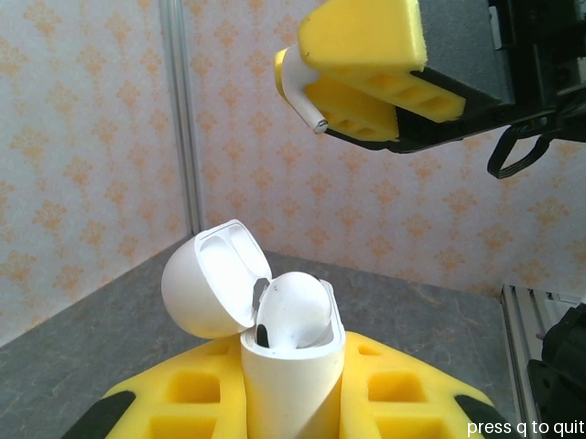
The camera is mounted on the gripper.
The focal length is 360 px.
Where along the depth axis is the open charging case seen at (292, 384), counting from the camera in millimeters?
63 millimetres
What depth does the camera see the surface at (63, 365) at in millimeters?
510 millimetres
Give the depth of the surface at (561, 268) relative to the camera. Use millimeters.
644 millimetres
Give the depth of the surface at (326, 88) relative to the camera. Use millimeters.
148 millimetres
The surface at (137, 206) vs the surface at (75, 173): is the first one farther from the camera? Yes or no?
Yes
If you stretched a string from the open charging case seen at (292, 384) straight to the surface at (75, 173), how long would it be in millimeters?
710 millimetres
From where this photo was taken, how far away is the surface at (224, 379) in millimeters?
65 millimetres
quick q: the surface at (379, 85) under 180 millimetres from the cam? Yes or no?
Yes
